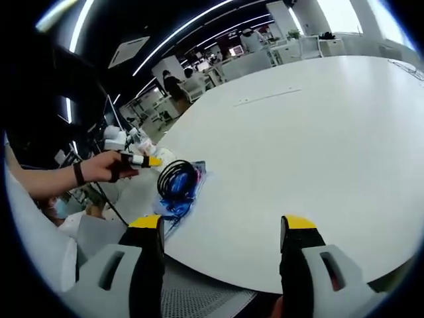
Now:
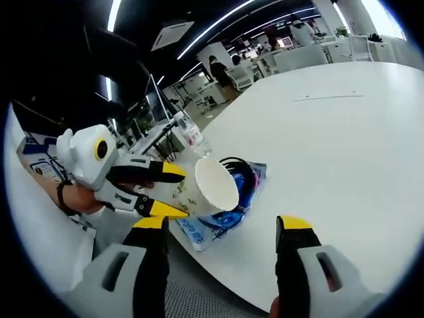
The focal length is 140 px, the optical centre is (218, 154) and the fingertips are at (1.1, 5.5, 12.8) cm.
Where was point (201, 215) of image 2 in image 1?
[157, 209]
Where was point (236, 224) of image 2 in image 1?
[187, 213]
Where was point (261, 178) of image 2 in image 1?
[202, 173]
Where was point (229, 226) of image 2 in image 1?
[181, 215]
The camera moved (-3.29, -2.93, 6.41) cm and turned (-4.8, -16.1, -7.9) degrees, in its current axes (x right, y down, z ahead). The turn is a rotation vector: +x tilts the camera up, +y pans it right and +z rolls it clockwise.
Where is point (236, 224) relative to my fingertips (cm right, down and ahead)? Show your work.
Match in image 1: (187, 213)
Lens distortion: too large to triangulate
Estimated depth: about 22.3 cm
Right of the camera: about 3.2 cm
Down from the camera: about 12.3 cm
Offset = (right, down, depth) - fingertips = (3.2, 12.3, 22.3) - (1.1, 5.5, 12.8) = (2.1, 6.8, 9.5) cm
Is that point where the fingertips would close? no
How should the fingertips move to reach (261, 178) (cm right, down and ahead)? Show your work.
Match in image 1: (202, 173)
Lens distortion: too large to triangulate
Estimated depth: about 26.4 cm
Right of the camera: about 8.4 cm
Down from the camera: about 4.7 cm
Offset = (right, down, depth) - fingertips = (8.4, 4.7, 26.4) - (1.1, 5.5, 12.8) = (7.3, -0.8, 13.6) cm
Is that point where the fingertips would close? no
